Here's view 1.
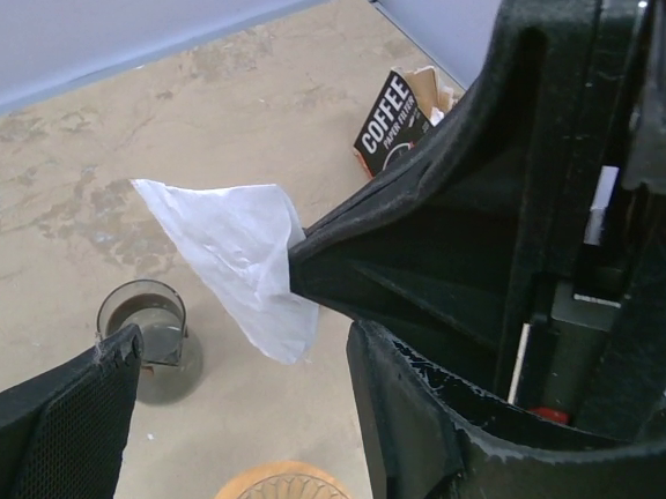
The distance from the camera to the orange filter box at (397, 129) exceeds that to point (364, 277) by 0.458 m.
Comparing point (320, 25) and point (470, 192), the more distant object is point (320, 25).
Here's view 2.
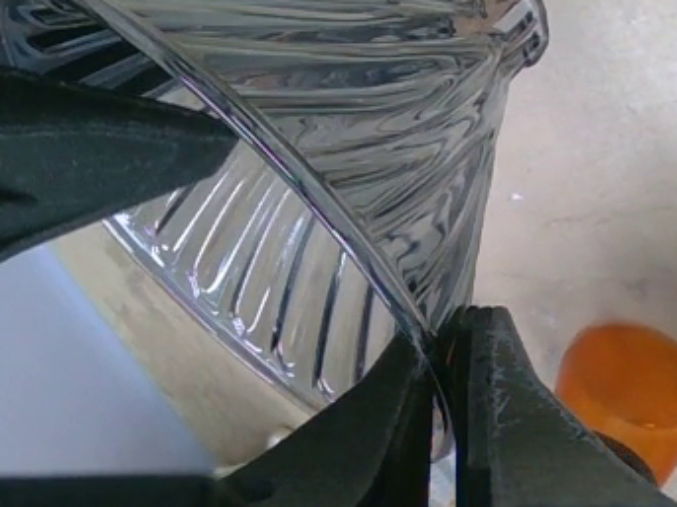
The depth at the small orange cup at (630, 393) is 0.444 m.
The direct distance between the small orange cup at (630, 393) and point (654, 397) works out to 0.014 m.
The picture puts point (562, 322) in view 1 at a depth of 0.094 m.
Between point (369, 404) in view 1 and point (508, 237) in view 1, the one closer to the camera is point (508, 237) in view 1.
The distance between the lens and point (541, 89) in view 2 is 0.413 m.
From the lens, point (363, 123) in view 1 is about 0.718 m away.
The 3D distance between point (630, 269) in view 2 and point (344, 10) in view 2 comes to 0.343 m.
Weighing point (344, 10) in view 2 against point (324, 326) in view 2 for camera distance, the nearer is point (344, 10) in view 2.
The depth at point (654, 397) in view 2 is 0.445 m.
